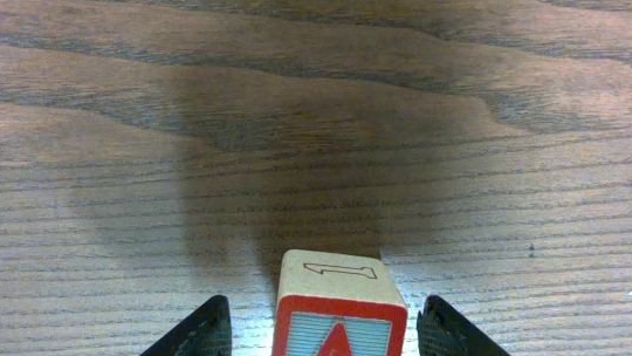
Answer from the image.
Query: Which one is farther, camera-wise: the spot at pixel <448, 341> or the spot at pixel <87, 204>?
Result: the spot at pixel <87, 204>
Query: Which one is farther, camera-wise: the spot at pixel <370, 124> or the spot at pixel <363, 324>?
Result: the spot at pixel <370, 124>
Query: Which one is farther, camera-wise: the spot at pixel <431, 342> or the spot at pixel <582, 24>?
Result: the spot at pixel <582, 24>
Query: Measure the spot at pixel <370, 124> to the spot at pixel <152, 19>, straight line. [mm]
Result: 65 mm
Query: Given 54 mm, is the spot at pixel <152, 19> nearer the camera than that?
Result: no
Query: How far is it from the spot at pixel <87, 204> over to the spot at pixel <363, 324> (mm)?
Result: 83 mm
